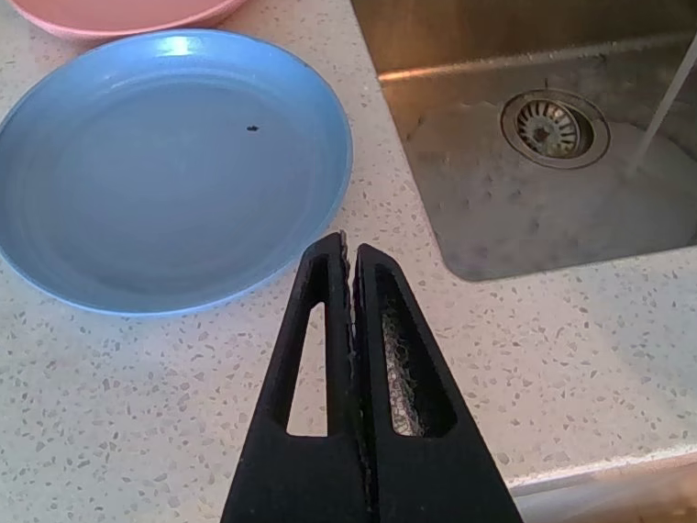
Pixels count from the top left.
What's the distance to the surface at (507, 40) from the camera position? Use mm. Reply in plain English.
The distance between the lens and the surface at (507, 40) is 720 millimetres.
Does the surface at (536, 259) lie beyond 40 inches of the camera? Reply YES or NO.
NO
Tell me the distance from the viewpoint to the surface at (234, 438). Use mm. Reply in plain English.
The estimated depth of the surface at (234, 438) from the camera is 267 millimetres.
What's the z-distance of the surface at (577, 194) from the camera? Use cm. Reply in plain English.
The surface at (577, 194) is at a depth of 65 centimetres.
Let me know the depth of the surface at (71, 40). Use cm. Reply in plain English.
The camera is separated from the surface at (71, 40) by 37 centimetres.
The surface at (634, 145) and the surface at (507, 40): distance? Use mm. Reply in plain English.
Taking depth into account, the surface at (634, 145) and the surface at (507, 40) are 184 millimetres apart.
